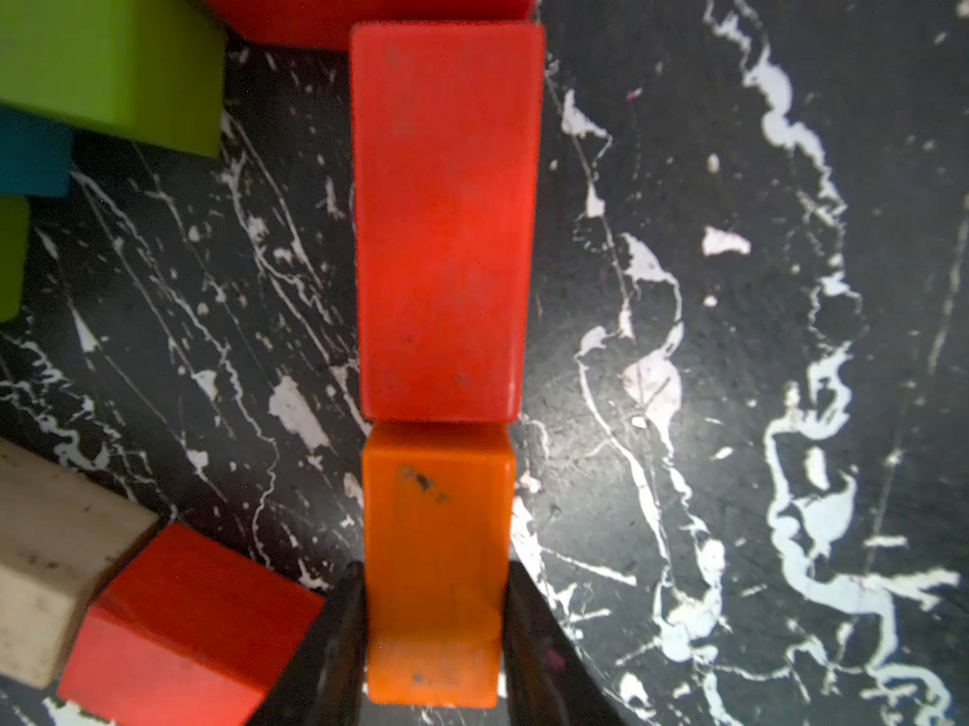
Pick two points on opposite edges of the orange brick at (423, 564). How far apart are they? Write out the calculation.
Actual size ≈ 2.8 cm
Opposite edges: (366, 563), (508, 566)
Size in the image = √((508 - 366)² + (566 - 563)²) = 142 px
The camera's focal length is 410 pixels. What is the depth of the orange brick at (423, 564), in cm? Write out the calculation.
Distance from the camera = focal length × actual size / size in the image = 410 × 2.8 / 142 = 8.1 cm
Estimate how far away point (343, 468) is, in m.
0.109
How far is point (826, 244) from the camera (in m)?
0.092
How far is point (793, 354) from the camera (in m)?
0.098
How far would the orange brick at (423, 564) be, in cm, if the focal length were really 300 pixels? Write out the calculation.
Distance from the camera = focal length × actual size / size in the image = 300 × 2.8 / 142 = 5.9 cm
